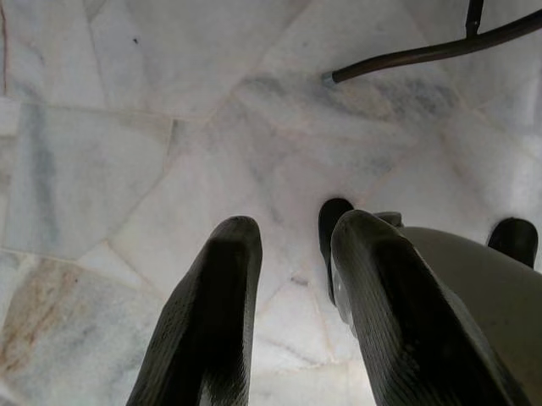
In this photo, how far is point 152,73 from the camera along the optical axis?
0.699 m

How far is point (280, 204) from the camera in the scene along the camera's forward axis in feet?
2.174

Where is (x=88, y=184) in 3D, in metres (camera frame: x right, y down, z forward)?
(-0.393, -0.035, 0.714)

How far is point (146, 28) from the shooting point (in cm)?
70.3

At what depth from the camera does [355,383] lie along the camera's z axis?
2.124 ft

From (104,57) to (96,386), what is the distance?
69.6 centimetres

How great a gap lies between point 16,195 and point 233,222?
852 mm

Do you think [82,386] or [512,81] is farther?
[82,386]

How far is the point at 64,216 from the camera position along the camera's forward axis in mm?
718

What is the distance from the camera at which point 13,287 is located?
2.394 feet

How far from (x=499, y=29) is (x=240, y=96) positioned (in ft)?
1.410

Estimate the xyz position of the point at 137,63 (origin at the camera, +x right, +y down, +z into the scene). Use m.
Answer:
(-0.285, -0.287, 0.704)

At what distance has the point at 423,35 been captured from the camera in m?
0.637

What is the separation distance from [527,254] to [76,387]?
925 mm

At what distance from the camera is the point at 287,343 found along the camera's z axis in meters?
0.658

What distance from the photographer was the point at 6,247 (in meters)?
0.735

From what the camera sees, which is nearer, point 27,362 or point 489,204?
point 489,204

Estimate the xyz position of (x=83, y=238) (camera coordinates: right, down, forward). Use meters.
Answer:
(-0.403, 0.079, 0.711)

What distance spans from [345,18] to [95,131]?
559 millimetres

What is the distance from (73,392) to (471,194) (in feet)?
2.949
